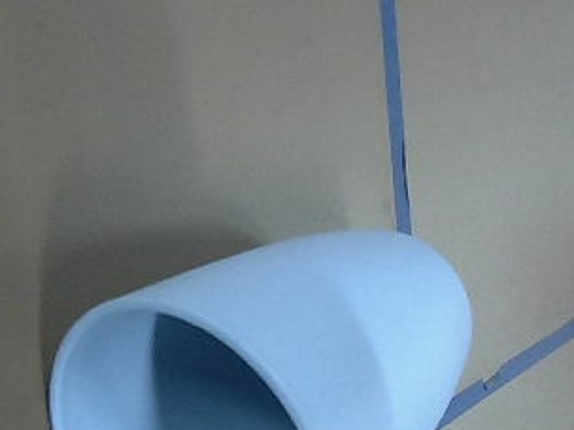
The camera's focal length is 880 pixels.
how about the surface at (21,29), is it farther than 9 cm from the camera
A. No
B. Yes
B
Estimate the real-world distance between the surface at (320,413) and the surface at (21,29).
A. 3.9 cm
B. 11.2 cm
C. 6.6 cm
B
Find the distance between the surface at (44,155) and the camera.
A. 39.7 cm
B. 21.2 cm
B
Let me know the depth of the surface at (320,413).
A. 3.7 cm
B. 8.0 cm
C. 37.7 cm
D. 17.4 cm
D
